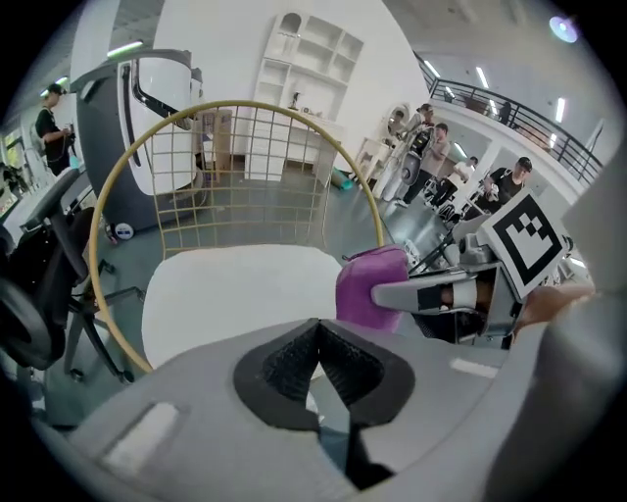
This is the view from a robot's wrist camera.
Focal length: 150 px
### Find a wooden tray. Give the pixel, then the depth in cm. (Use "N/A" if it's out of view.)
N/A

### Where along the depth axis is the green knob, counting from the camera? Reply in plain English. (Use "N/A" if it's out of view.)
N/A

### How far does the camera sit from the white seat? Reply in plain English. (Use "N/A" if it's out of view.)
25.0 centimeters.

